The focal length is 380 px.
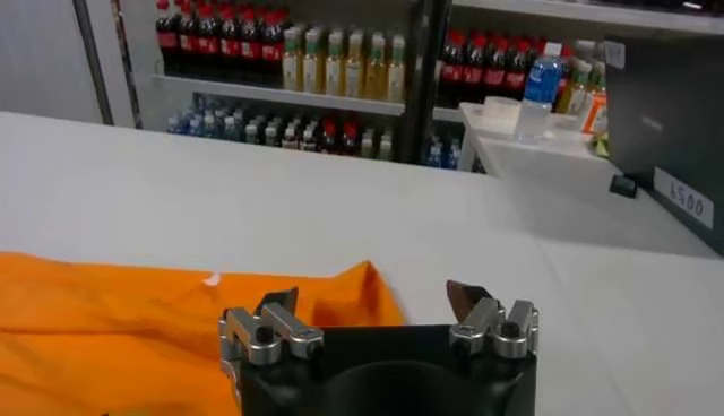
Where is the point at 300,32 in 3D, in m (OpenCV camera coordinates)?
(-0.219, -0.600, 1.243)

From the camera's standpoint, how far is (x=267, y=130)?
4.488ft

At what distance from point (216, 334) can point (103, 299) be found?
0.370ft

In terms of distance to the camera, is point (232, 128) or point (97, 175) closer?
point (97, 175)

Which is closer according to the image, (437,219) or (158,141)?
(437,219)

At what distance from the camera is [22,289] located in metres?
0.312

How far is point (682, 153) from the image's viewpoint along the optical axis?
0.511 m

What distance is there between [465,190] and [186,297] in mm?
409

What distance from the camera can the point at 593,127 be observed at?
0.938 meters

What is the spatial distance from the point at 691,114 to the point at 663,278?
22.1cm

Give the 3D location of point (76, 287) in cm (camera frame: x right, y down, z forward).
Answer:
(-24.9, 6.5, 31.9)

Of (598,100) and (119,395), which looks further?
(598,100)

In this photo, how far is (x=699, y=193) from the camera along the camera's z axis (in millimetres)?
491

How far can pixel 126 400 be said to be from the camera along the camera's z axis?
241mm

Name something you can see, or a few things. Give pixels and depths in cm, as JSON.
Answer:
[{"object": "shirt", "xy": [148, 329], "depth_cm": 29.1}]

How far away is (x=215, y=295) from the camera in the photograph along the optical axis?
1.079 ft

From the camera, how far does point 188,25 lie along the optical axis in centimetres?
122.4

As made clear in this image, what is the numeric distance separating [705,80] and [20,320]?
0.724 meters
